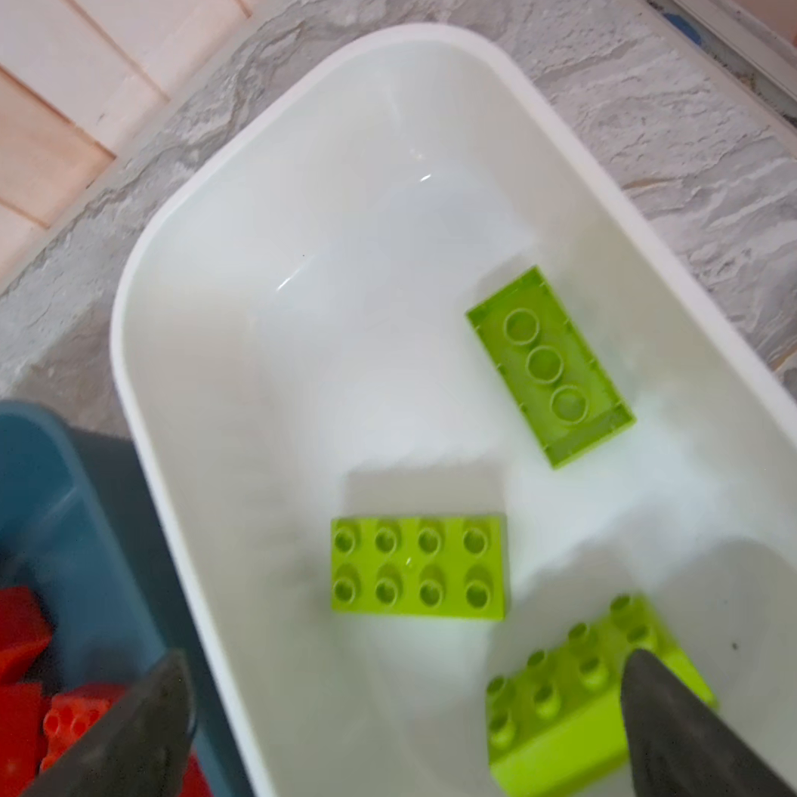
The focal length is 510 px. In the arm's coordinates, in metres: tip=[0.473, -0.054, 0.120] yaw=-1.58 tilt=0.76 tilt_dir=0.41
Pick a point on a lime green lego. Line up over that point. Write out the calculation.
Lime green lego: pixel (411, 564)
Where the gripper would land: (486, 603)
Error right in the picture ≈ -0.026 m
Error up in the picture ≈ 0.011 m
Picture right, in the arm's axes = (cos(yaw), sin(yaw)) = (cos(-1.58), sin(-1.58)) = (-0.009, -1.000)
Picture up, in the arm's axes = (-sin(yaw), cos(yaw)) = (1.000, -0.009)
Move = error right × picture right + error up × picture up = -0.026 × (-0.009, -1.000) + 0.011 × (1.000, -0.009) = (0.011, 0.026) m
Goal = tip + move = (0.473, -0.054) + (0.011, 0.026) = (0.484, -0.028) m
Length of the move = √(0.011² + 0.026²) = 0.028 m
Lined up before the move (within 0.02 m)? 0.028 ≥ 0.02, so no
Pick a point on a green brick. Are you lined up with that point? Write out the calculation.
Green brick: pixel (567, 397)
Where the gripper would land: (486, 603)
Error right in the picture ≈ 0.029 m
Error up in the picture ≈ 0.064 m
Picture right, in the arm's axes = (cos(yaw), sin(yaw)) = (cos(-1.58), sin(-1.58)) = (-0.009, -1.000)
Picture up, in the arm's axes = (-sin(yaw), cos(yaw)) = (1.000, -0.009)
Move = error right × picture right + error up × picture up = 0.029 × (-0.009, -1.000) + 0.064 × (1.000, -0.009) = (0.064, -0.030) m
Goal = tip + move = (0.473, -0.054) + (0.064, -0.030) = (0.537, -0.084) m
Length of the move = √(0.064² + (-0.030)²) = 0.071 m
Lined up (within 0.02 m)? 0.071 ≥ 0.02, so no
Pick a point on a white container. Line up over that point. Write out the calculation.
White container: pixel (315, 397)
Where the gripper would land: (486, 603)
Error right in the picture ≈ -0.076 m
Error up in the picture ≈ 0.073 m
Picture right, in the arm's axes = (cos(yaw), sin(yaw)) = (cos(-1.58), sin(-1.58)) = (-0.009, -1.000)
Picture up, in the arm's axes = (-sin(yaw), cos(yaw)) = (1.000, -0.009)
Move = error right × picture right + error up × picture up = -0.076 × (-0.009, -1.000) + 0.073 × (1.000, -0.009) = (0.074, 0.075) m
Goal = tip + move = (0.473, -0.054) + (0.074, 0.075) = (0.547, 0.021) m
Length of the move = √(0.074² + 0.075²) = 0.105 m
Lined up before the move (within 0.02 m)? 0.105 ≥ 0.02, so no
